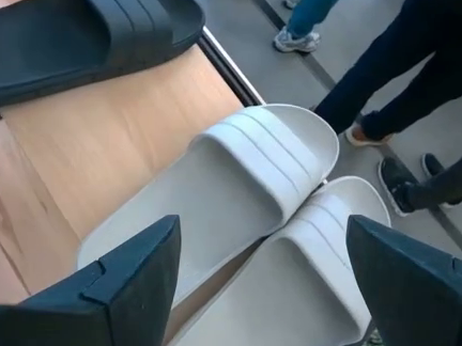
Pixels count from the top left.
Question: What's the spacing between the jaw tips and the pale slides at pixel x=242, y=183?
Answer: 17.5 centimeters.

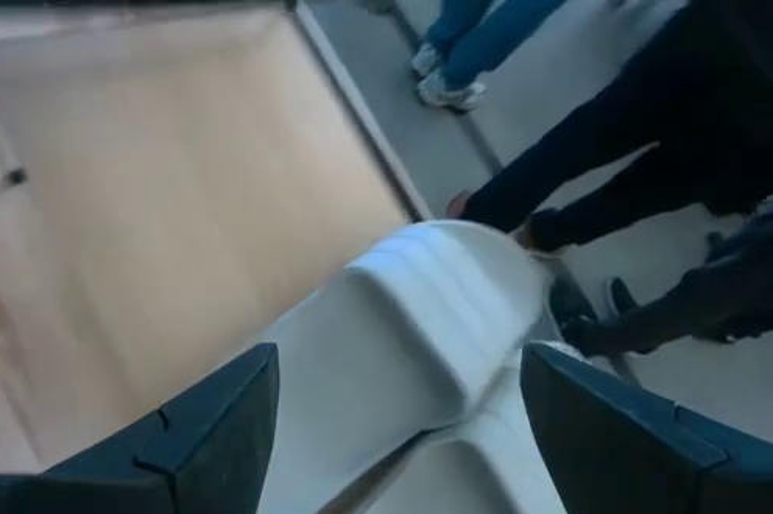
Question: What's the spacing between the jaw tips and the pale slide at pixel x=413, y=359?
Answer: 16.3 centimeters.

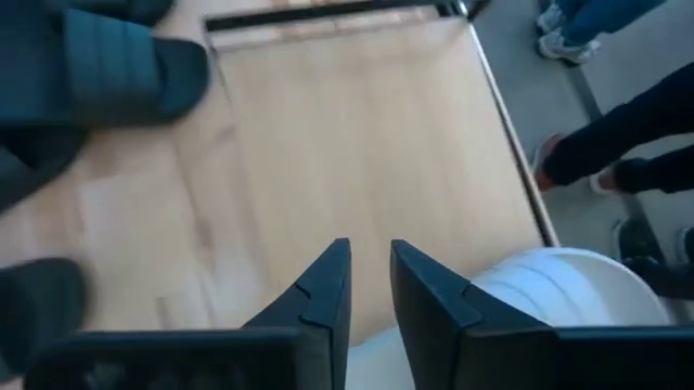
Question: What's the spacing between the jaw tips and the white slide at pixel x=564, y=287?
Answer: 15.0 centimeters.

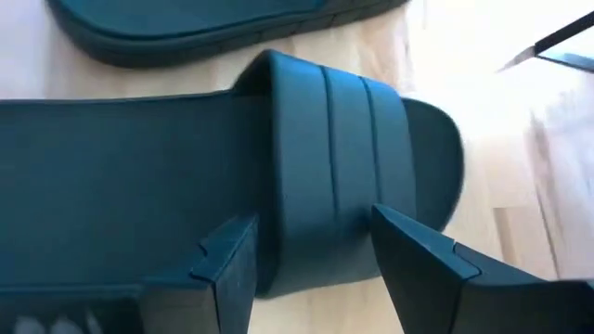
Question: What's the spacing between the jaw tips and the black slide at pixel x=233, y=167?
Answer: 5.3 centimeters.

